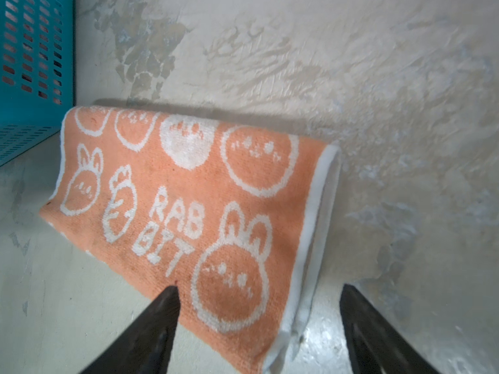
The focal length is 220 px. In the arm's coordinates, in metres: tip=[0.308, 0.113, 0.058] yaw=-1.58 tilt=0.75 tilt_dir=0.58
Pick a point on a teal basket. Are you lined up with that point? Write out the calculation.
Teal basket: at (12, 77)
Spot straight below the gripper: (282, 281)
Error right in the picture ≈ -0.247 m
Error up in the picture ≈ 0.154 m
Picture right, in the arm's axes = (cos(yaw), sin(yaw)) = (cos(-1.58), sin(-1.58)) = (-0.009, -1.000)
Picture up, in the arm's axes = (-sin(yaw), cos(yaw)) = (1.000, -0.009)
Move = error right × picture right + error up × picture up = -0.247 × (-0.009, -1.000) + 0.154 × (1.000, -0.009) = (0.156, 0.246) m
New position = tip + move = (0.308, 0.113) + (0.156, 0.246) = (0.464, 0.359) m
Distance to move = √(0.156² + 0.246²) = 0.291 m
Lined up (within 0.02 m)? 0.291 ≥ 0.02, so no
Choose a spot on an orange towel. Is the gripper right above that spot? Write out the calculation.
Orange towel: at (195, 201)
Spot straight below the gripper: (282, 281)
Error right in the picture ≈ -0.063 m
Error up in the picture ≈ 0.041 m
Picture right, in the arm's axes = (cos(yaw), sin(yaw)) = (cos(-1.58), sin(-1.58)) = (-0.009, -1.000)
Picture up, in the arm's axes = (-sin(yaw), cos(yaw)) = (1.000, -0.009)
Move = error right × picture right + error up × picture up = -0.063 × (-0.009, -1.000) + 0.041 × (1.000, -0.009) = (0.042, 0.063) m
New position = tip + move = (0.308, 0.113) + (0.042, 0.063) = (0.350, 0.176) m
Distance to move = √(0.042² + 0.063²) = 0.076 m
Lined up (within 0.02 m)? 0.076 ≥ 0.02, so no
